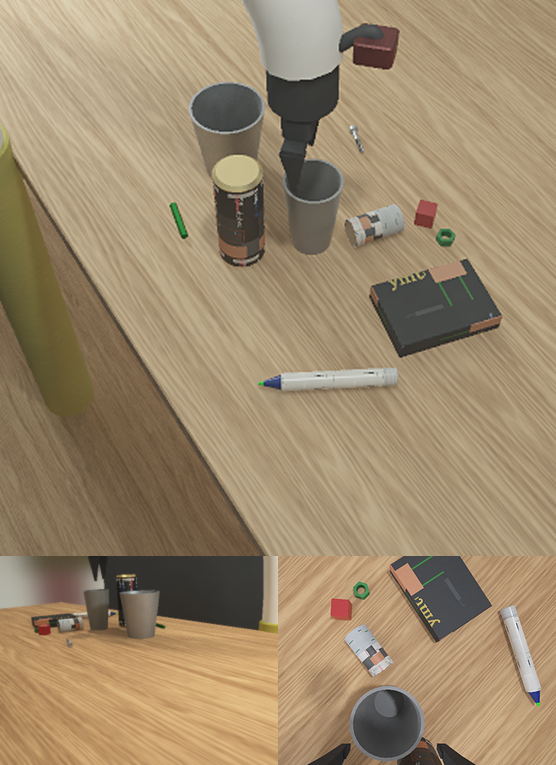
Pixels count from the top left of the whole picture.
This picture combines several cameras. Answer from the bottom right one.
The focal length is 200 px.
Tell me which way, left or right, the TCP should go for the cube near column 341, row 609. Tell me briefly.
Easy: left.
Is the box near column 440, row 591 inside 79 millimeters of the manipulator's finger tips?
no
What's the spacing between the jaw tips and the battery near column 368, row 650 in mm? Tell me briefly.
Looks like 124 millimeters.
I need to line up with the marker near column 521, row 652. How far sideways in mm? Tell me briefly.
168 millimeters right, approximately.
How far is it from the fingertips to the cup near column 387, row 723 in mm? Tell me briefly.
Looks like 100 millimeters.
